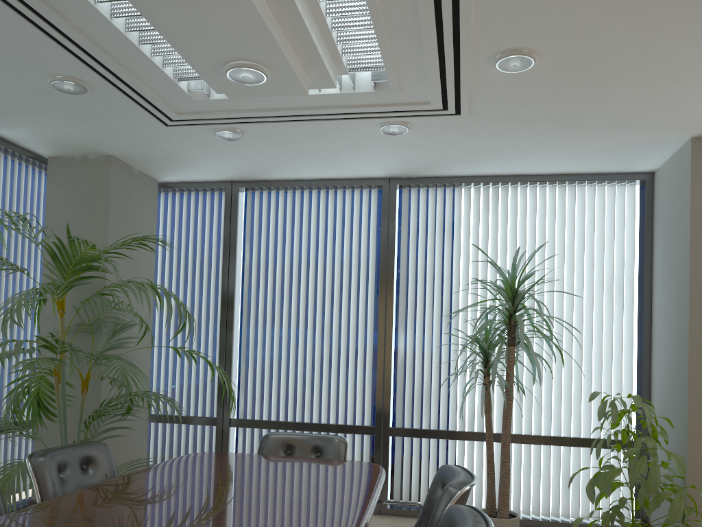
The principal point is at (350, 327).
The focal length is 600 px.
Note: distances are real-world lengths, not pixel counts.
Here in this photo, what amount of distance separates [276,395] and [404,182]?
7.54 ft

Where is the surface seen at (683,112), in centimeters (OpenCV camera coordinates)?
(211, -137, 384)

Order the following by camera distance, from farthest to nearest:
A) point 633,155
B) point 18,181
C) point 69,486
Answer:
1. point 18,181
2. point 633,155
3. point 69,486

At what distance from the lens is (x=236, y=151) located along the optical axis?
192 inches

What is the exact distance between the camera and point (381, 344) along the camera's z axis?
5.46 meters

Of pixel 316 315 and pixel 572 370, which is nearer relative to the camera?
pixel 572 370

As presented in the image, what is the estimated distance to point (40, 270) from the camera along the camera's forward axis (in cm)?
543

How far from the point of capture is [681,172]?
4.43 meters

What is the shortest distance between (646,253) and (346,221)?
262cm

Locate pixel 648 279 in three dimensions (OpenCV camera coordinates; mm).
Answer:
(2492, -404, 5070)

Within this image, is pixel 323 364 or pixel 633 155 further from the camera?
pixel 323 364

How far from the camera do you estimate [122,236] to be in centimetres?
527

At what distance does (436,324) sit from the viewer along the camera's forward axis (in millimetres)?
5488

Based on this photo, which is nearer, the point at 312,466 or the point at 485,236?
the point at 312,466

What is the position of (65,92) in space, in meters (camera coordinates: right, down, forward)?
(-1.79, -1.47, 3.78)

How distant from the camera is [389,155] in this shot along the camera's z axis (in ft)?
16.0

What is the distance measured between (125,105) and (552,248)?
11.8 ft

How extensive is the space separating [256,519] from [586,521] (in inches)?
144

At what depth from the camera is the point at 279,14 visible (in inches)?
105

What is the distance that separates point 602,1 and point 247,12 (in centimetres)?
155

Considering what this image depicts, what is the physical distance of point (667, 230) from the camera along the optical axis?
4718 mm

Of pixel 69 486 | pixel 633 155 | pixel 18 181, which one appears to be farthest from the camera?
pixel 18 181

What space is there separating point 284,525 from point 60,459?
1.65 meters
